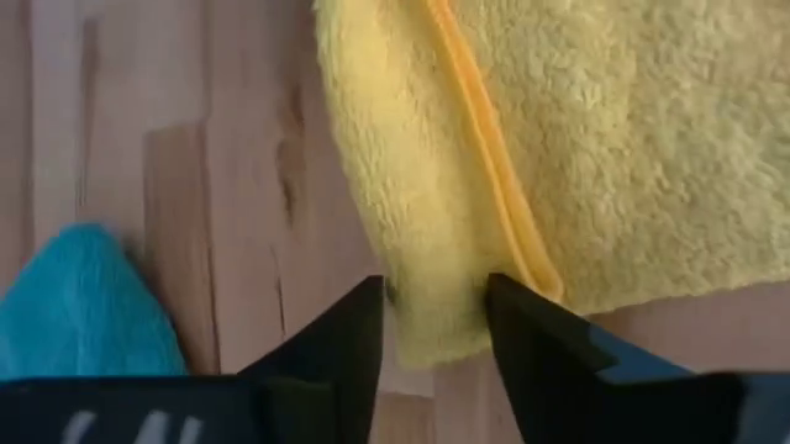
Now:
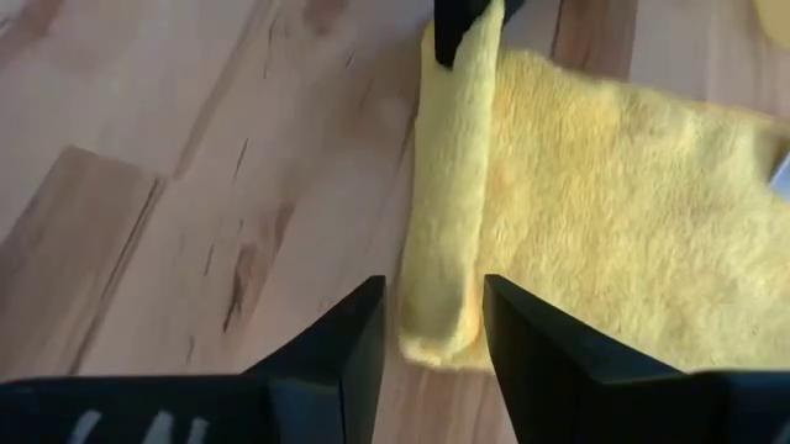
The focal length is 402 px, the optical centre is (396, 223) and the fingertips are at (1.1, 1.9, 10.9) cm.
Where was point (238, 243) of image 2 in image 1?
[272, 146]
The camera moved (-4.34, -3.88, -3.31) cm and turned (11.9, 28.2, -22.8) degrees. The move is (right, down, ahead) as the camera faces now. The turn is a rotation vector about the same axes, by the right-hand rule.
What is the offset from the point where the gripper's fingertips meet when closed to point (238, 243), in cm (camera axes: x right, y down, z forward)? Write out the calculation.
Same point in image 1: (272, 146)
Lens distortion: small
Without the rotation = (272, 146) rotated by (-11.9, -28.2, 22.8) degrees = (47, 119)
Parallax in x = 47 - 238 = -191 px
Pixels from centre = 47 - 396 = -349 px
Depth = (focal length * move right - pixels from centre * move ahead) / parallax = (402 * (-4.34) - (-349) * (-3.31)) / (-191) = (-1744.68 - 1155.19) / (-191) = -2899.87 / (-191) = 15.2 cm
Right of the camera = (x - centre x) * depth / focal length = (238 - 396) * 15.2 / 402 = -6.0 cm
Down from the camera = (y - centre y) * depth / focal length = (243 - 223) * 15.2 / 402 = 0.8 cm
From the fingertips = (right, down, depth) - fingertips = (-6.0, 0.8, 15.2) - (1.1, 1.9, 10.9) = (-7.1, -1.1, 4.3) cm
Is that point where the fingertips would close? no
